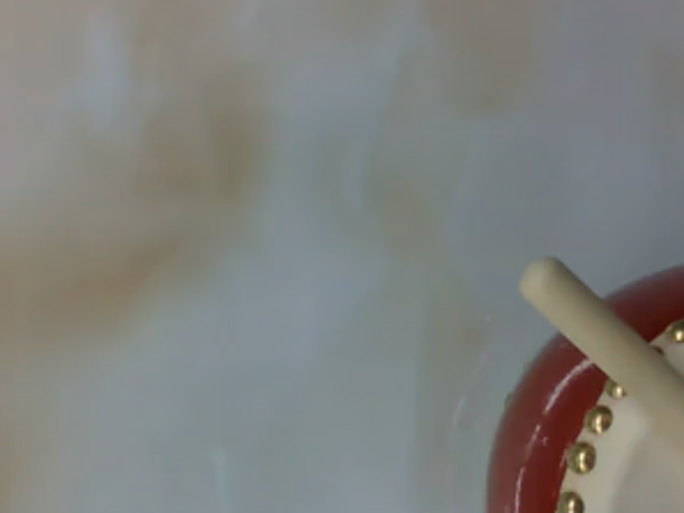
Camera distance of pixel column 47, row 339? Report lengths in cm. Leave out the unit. 40.8
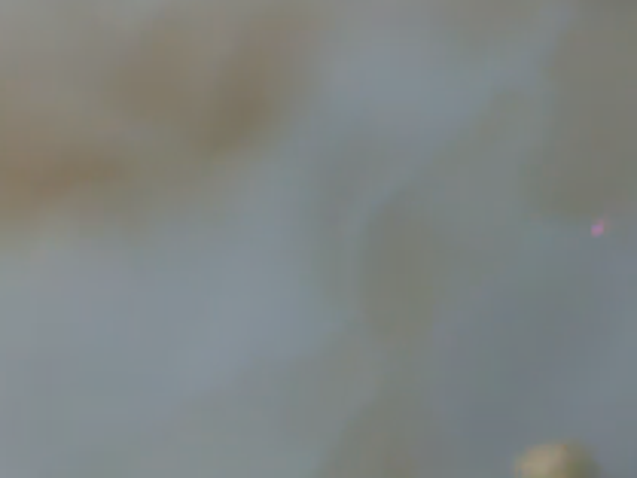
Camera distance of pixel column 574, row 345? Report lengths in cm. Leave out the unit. 42.5
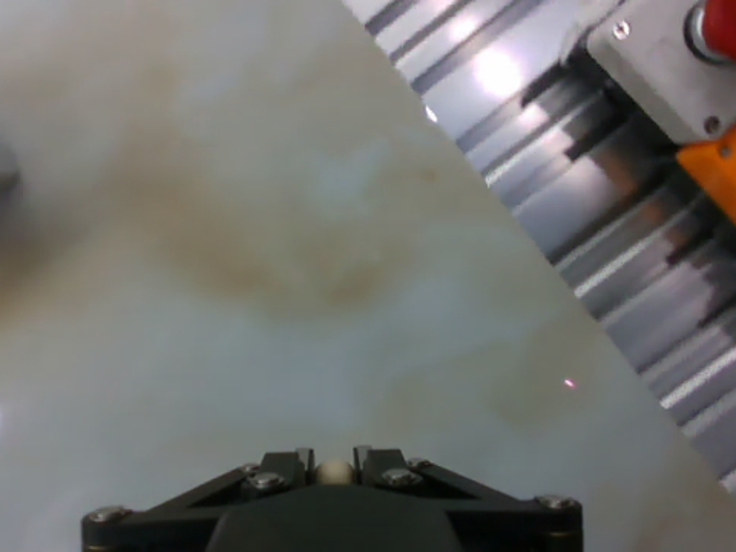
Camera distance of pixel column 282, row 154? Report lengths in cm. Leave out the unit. 35.8
